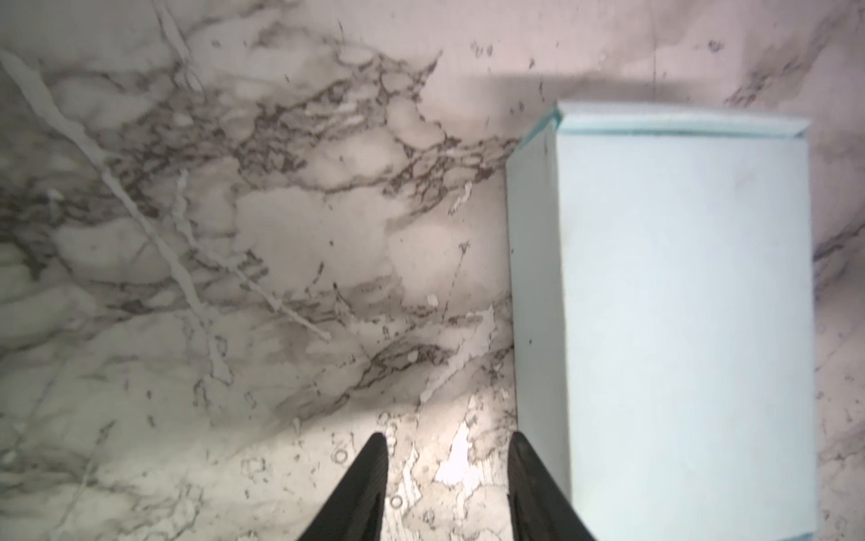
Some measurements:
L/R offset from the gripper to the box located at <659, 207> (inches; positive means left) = -3
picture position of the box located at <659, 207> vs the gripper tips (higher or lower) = higher
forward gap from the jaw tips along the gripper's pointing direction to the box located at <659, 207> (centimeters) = 4
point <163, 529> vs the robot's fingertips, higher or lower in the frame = lower
